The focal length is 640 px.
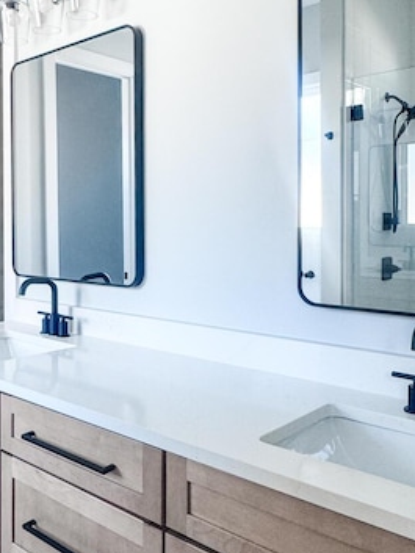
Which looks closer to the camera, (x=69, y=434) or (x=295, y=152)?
(x=69, y=434)

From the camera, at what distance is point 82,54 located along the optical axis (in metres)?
2.29

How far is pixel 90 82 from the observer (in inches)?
89.0

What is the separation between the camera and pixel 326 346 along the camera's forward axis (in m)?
1.59

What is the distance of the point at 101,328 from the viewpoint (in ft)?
7.21

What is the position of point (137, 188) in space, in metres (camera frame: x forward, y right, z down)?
(2.09, -0.23, -0.28)

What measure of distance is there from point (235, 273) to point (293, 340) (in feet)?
0.92

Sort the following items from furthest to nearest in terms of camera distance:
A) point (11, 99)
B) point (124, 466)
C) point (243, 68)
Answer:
point (11, 99) → point (243, 68) → point (124, 466)

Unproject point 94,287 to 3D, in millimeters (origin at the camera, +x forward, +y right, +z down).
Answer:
(2259, -404, 46)

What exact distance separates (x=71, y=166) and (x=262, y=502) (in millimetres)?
1631

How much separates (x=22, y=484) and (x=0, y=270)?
2.48 m

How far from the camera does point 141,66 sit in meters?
2.08

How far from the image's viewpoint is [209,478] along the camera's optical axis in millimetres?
1106

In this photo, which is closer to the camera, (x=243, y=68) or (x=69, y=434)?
(x=69, y=434)

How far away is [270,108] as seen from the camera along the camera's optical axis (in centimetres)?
175

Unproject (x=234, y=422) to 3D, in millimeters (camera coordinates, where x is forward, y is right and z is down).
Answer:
(1247, 51, 292)

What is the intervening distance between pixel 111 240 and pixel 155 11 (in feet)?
2.38

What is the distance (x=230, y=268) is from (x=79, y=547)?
0.85 meters

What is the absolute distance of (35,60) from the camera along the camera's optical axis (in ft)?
8.23

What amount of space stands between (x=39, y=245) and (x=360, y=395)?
4.88 feet

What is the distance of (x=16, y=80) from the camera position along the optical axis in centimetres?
260

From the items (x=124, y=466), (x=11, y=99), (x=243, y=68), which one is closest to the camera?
(x=124, y=466)
